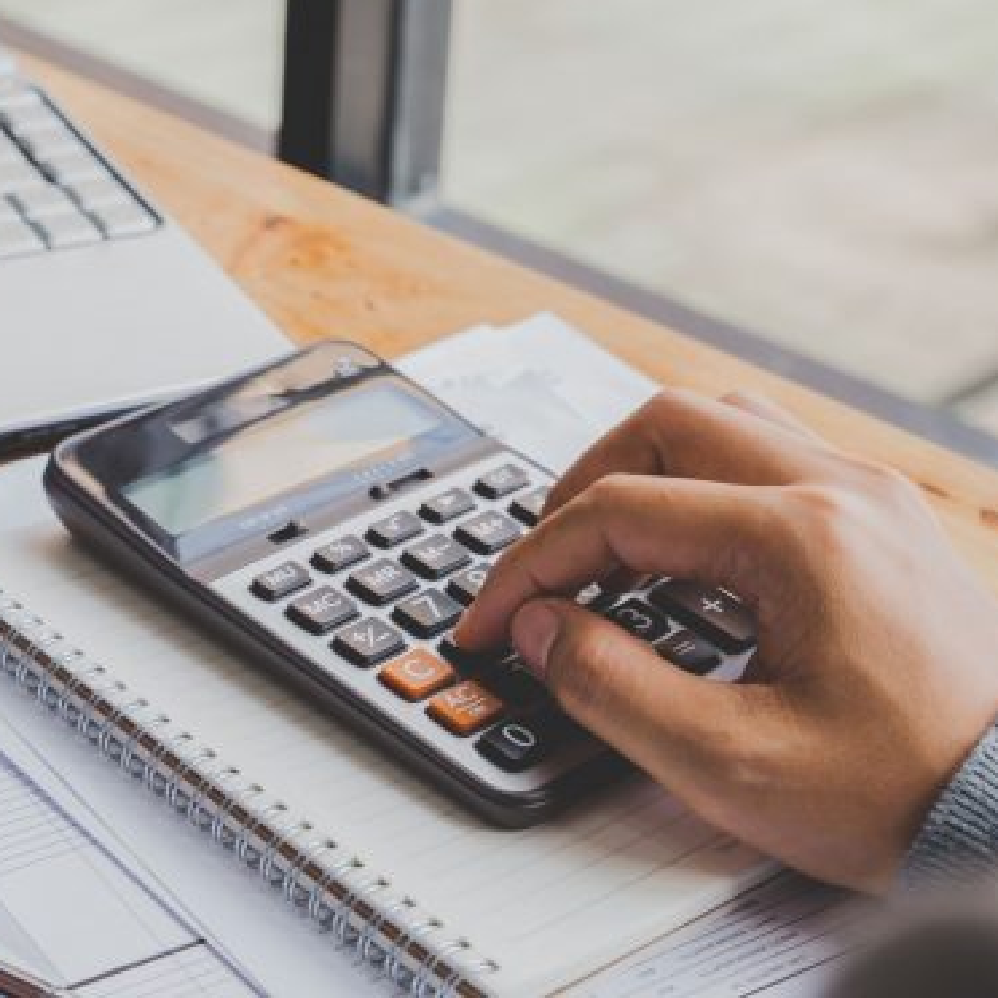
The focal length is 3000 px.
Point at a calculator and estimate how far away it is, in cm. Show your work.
Pixel: (363, 562)
Edges: (100, 427), (733, 674)
Size in the image = sqrt((733 - 100)^2 + (674 - 427)^2) = 679 px
Real size ≈ 13.5 cm
Depth = focal length * real size / size in the image = 3000 * 13.5 / 679 = 59.6 cm
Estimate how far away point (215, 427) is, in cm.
62.8
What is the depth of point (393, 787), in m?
0.548
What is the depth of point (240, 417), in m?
0.632
